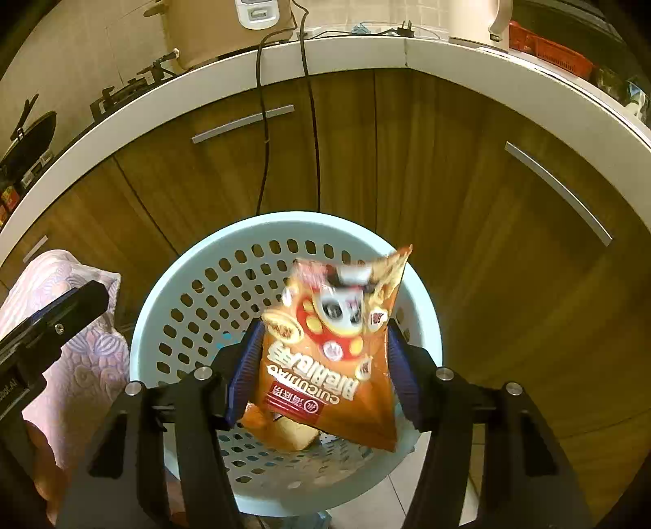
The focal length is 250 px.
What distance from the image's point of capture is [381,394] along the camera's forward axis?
0.314 ft

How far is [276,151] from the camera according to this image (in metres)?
0.338

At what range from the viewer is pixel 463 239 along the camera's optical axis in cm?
33.5

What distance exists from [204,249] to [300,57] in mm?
253

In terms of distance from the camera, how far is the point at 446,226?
0.370 metres

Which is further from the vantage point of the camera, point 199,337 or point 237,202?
point 237,202

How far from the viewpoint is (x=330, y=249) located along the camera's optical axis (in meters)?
0.263

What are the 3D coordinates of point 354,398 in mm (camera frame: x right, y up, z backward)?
(12, -56, -95)

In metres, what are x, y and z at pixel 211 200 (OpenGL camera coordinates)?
(-0.181, 0.103, -0.362)

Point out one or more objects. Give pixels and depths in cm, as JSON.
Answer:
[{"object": "bin", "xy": [171, 280], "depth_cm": 22.5}, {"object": "orange snack bag", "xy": [325, 349], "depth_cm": 10.4}]

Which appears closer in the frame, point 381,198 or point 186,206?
point 186,206

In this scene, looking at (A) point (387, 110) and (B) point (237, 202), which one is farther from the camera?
(B) point (237, 202)

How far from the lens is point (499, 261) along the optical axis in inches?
10.41

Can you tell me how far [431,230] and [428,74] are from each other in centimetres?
27.0

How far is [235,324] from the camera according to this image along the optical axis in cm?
33.0

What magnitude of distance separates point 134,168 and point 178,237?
153 millimetres

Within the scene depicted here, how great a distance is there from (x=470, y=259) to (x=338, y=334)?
307mm

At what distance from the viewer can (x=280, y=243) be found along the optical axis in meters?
0.271
